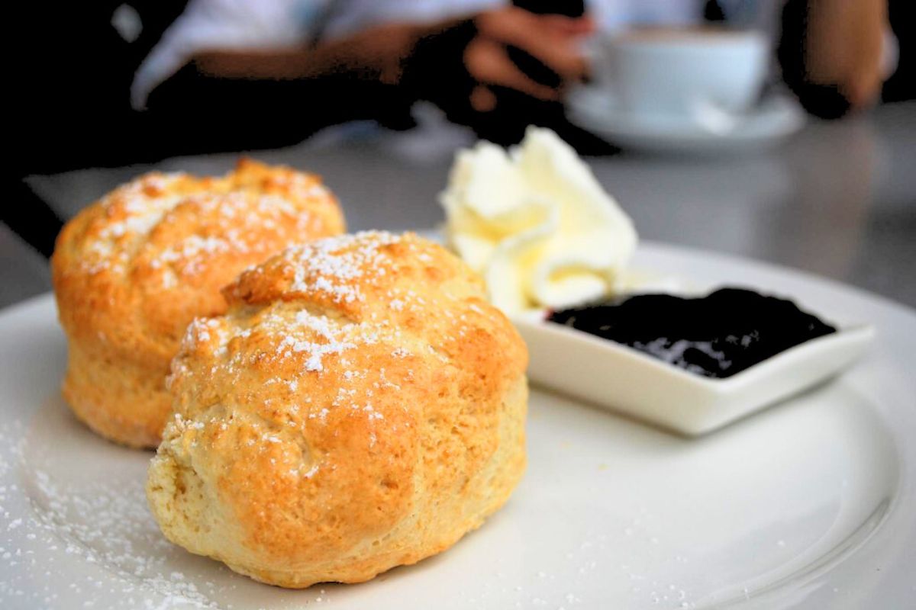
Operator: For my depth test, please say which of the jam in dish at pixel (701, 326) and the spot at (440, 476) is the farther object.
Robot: the jam in dish at pixel (701, 326)
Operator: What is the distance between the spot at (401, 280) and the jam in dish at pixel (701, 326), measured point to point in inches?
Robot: roughly 3.8 inches
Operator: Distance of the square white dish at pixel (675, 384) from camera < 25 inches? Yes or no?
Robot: yes
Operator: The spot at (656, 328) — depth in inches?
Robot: roughly 15.0 inches
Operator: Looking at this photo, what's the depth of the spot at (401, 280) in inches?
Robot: roughly 13.1 inches
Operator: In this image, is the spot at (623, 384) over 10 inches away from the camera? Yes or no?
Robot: yes
